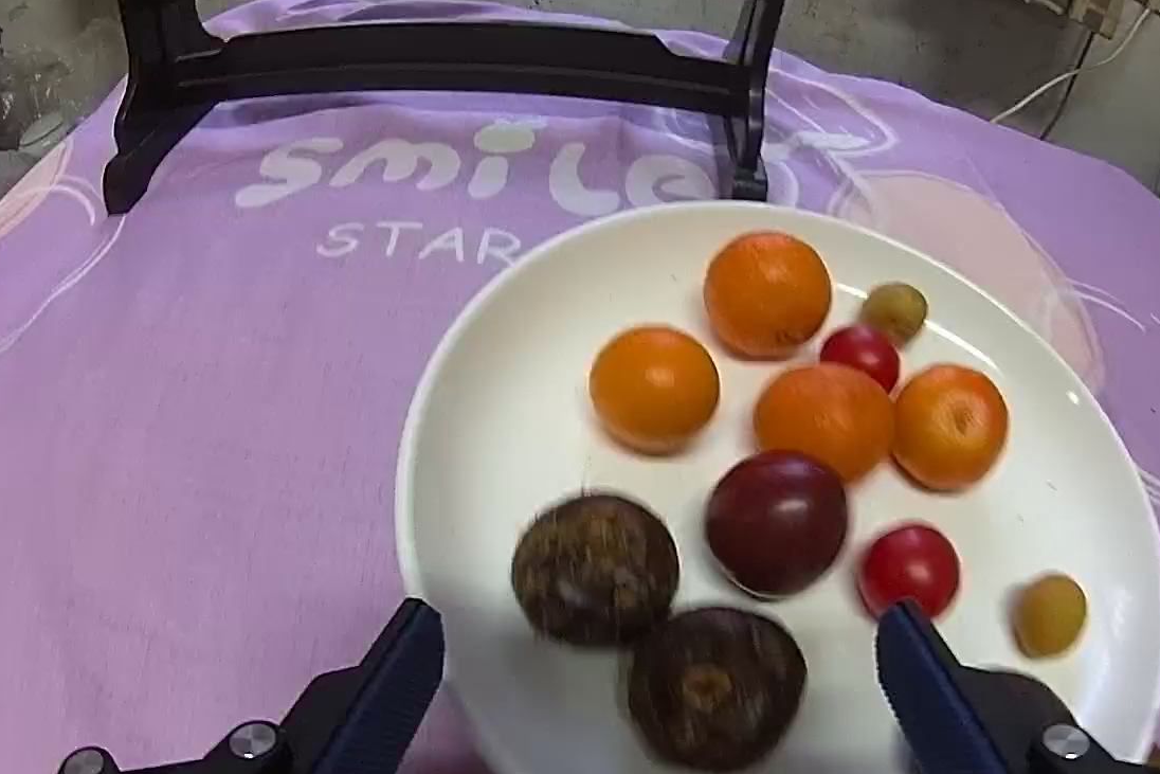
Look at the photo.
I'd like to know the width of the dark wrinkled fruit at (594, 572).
Around 4.2 cm across.
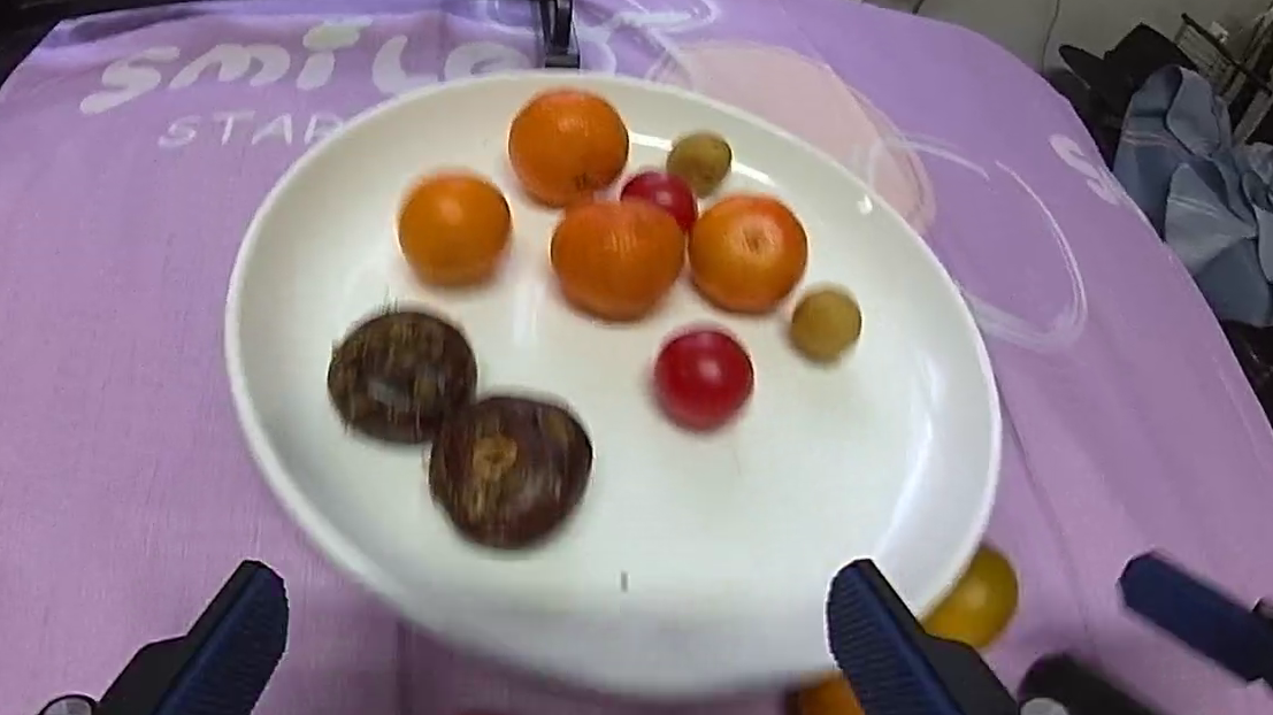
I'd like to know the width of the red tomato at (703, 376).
Around 3.0 cm across.
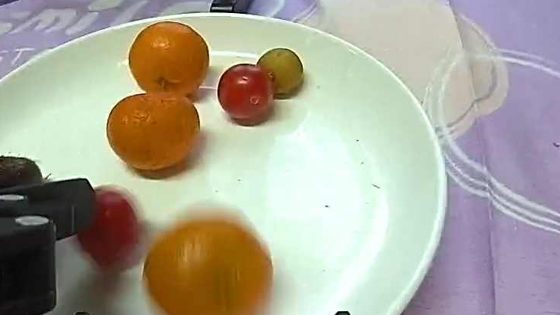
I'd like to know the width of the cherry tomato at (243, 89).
Around 2.9 cm across.
